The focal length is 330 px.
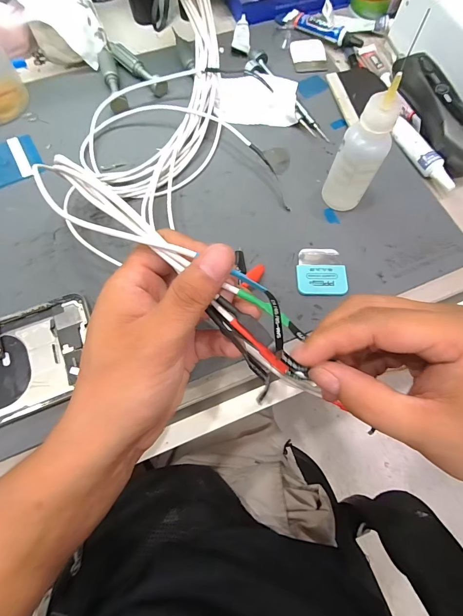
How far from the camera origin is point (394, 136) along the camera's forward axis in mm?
312

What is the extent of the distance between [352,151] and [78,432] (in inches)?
9.86

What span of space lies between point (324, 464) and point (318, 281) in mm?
874

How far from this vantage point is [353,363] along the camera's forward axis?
17.9 centimetres

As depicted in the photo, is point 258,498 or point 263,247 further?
point 258,498

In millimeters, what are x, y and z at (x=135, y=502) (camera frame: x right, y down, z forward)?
(-120, 243, 406)

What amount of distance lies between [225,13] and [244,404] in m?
0.448

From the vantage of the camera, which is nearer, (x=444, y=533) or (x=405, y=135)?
(x=405, y=135)

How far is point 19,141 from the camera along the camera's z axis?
0.308 meters

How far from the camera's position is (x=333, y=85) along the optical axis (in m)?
0.343

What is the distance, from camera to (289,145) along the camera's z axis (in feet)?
1.025

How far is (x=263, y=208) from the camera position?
0.289 m

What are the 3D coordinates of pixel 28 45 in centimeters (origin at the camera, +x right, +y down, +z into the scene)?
(-21.6, -28.1, 34.8)

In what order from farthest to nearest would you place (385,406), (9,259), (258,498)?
(258,498) → (9,259) → (385,406)

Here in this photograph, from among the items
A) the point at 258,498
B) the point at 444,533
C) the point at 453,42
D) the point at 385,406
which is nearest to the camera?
the point at 385,406

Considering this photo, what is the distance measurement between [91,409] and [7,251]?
0.197m

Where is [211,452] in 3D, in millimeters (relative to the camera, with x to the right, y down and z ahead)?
(-28, 207, 464)

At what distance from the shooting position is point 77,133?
323 millimetres

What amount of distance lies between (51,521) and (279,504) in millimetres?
323

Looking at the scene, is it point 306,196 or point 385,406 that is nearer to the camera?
point 385,406

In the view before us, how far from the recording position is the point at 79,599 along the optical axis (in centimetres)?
31.3

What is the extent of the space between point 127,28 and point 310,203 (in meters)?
0.309

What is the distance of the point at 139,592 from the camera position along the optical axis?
0.288m
